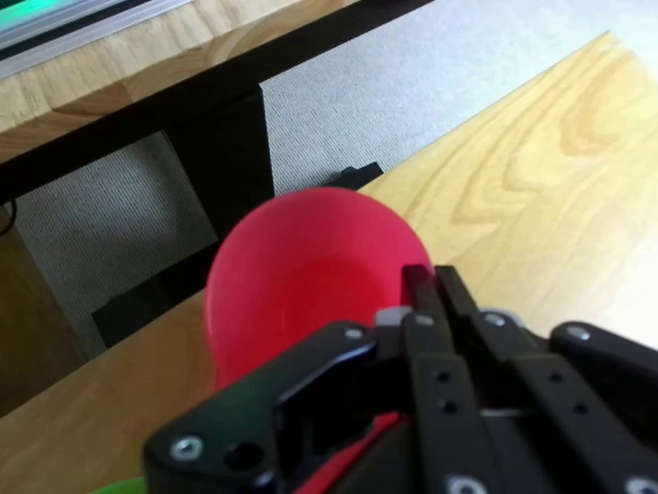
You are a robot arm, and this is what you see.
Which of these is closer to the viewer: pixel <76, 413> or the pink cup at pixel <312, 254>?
the pink cup at pixel <312, 254>
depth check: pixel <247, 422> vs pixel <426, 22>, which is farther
pixel <426, 22>
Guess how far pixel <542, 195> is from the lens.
30.5 cm
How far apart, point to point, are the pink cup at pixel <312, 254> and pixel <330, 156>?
101.2 cm
